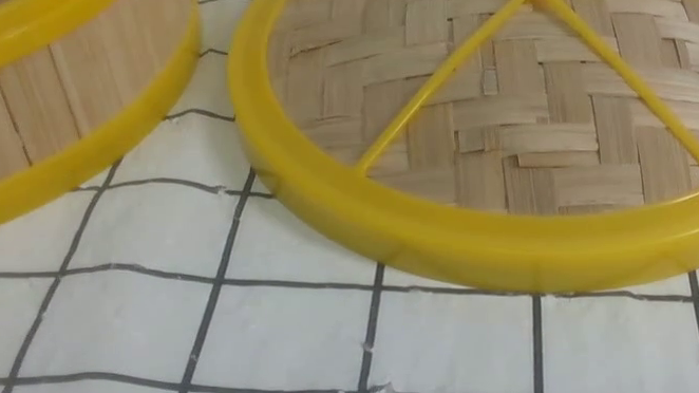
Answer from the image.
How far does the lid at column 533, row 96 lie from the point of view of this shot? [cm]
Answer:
~33.0 cm
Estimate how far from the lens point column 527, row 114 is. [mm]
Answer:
~325 mm
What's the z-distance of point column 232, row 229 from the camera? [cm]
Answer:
~33.6 cm
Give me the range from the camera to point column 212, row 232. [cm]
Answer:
~33.5 cm
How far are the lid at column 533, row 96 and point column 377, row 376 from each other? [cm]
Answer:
~11.4 cm
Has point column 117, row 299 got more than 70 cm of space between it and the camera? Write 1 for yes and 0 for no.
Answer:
0
